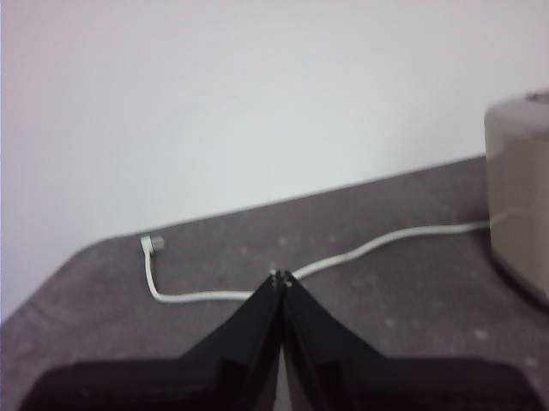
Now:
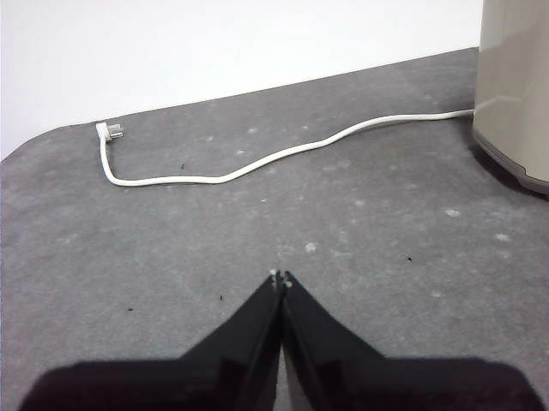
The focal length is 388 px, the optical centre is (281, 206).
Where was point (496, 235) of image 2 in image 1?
[524, 359]
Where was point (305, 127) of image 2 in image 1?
[332, 238]
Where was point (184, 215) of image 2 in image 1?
hidden
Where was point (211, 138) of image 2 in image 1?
[245, 250]
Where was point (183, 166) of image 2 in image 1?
[220, 280]
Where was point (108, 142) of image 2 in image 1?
[151, 255]
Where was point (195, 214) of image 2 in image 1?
hidden
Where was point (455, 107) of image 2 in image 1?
[473, 218]
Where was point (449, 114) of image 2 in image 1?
[468, 226]
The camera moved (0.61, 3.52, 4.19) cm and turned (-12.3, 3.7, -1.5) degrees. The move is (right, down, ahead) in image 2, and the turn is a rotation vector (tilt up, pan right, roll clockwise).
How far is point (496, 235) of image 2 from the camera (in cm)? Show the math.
In image 1: (524, 359)
Lens distortion: small
Without the rotation = (524, 359) rotated by (12.3, -3.7, 1.5) degrees = (475, 271)
Parallax in y = 271 - 235 = 36 px
Pixels from centre = 271 - 206 = 65 px
Depth = (focal length × move down - pixels from centre × move ahead) / parallax = (388 × 3.52 - 65 × 4.19) / 36 = (1365.76 - 272.35) / 36 = 1093.41 / 36 = 30.4 cm
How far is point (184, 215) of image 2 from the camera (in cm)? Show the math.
In image 1: hidden, so can't triangulate
Depth by eye ≈ 40.6 cm
